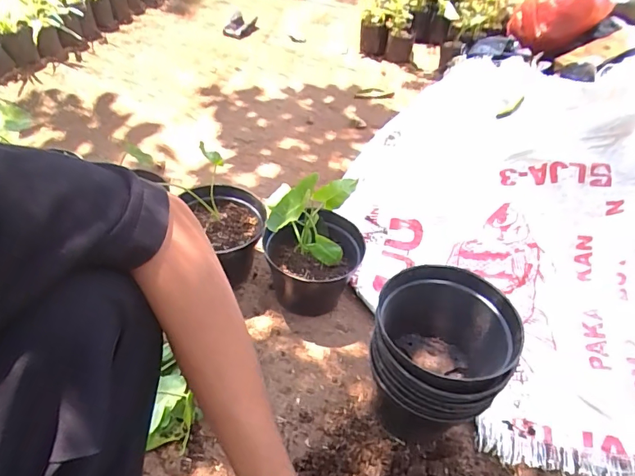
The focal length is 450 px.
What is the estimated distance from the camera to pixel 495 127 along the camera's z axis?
4.323ft

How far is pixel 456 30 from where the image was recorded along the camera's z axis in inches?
65.80

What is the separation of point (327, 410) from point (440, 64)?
1465 millimetres

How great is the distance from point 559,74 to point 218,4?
3.918ft

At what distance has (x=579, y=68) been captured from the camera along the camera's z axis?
1.382 metres

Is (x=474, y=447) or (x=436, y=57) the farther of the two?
(x=436, y=57)

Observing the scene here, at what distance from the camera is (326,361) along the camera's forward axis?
75.0cm

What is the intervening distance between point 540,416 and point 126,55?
1422 mm

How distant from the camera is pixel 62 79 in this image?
126.1cm

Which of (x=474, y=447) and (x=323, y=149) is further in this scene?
(x=323, y=149)

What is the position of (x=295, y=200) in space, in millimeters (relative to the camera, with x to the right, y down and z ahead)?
(-37, -62, 736)

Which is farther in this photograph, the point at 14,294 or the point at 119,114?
the point at 119,114

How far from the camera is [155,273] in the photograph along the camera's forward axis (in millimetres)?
298

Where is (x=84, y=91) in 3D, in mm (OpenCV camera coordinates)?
(-645, -406, 1235)

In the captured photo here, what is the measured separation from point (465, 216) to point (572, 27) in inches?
44.21

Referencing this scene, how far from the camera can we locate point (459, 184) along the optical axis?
102.9 centimetres

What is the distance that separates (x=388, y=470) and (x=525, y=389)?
0.951 ft

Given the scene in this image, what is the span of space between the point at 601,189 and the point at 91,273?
0.947m

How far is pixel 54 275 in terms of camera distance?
10.10 inches

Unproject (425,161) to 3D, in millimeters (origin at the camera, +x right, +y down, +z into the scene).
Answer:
(281, -199, 1168)

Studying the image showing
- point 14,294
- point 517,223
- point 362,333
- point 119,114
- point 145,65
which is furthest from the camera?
point 145,65

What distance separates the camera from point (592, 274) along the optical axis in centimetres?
85.9

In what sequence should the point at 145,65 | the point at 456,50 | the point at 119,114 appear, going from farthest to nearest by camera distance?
the point at 456,50 > the point at 145,65 > the point at 119,114
